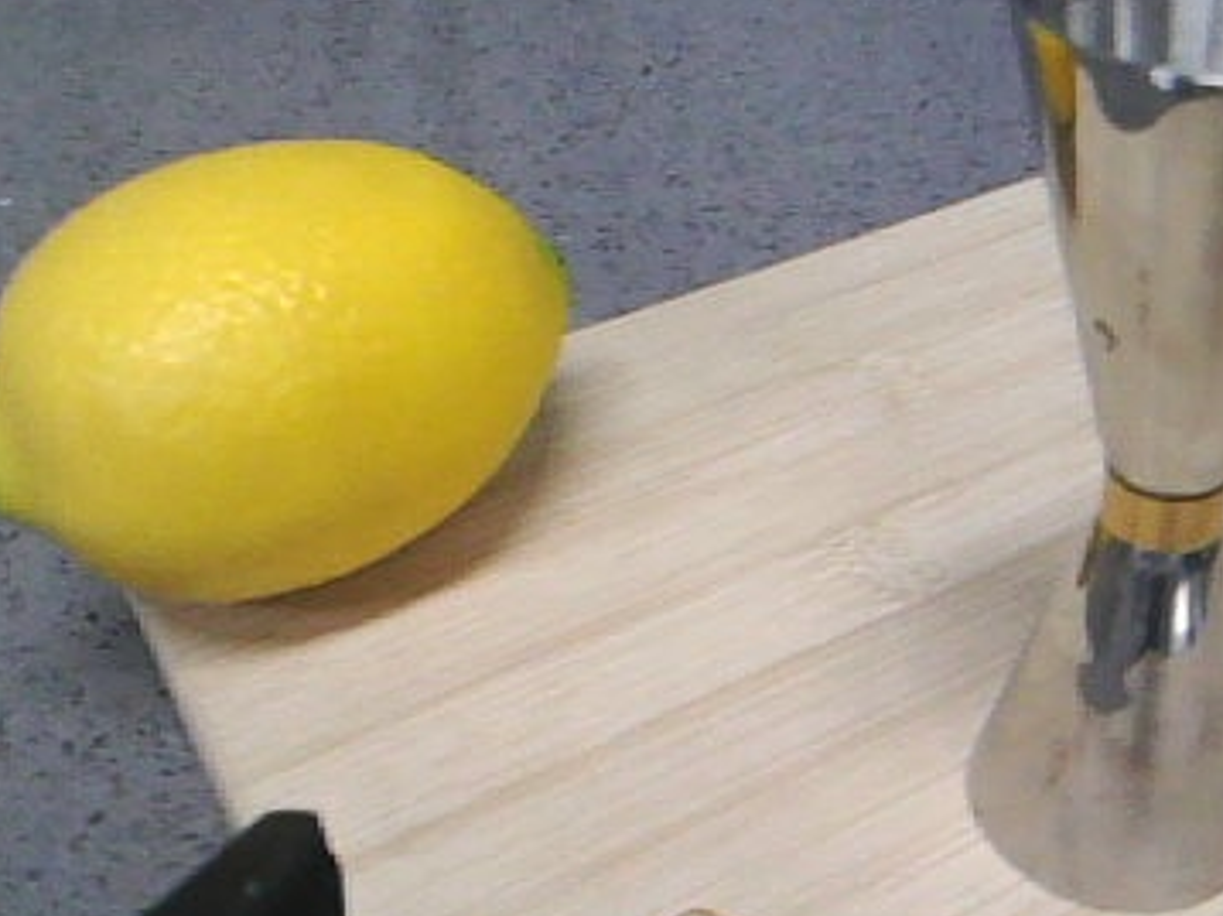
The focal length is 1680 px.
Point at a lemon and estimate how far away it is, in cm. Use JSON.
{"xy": [271, 353], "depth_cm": 23.0}
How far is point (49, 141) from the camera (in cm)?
43.0
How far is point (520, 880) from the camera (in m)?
0.22
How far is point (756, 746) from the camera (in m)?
0.24
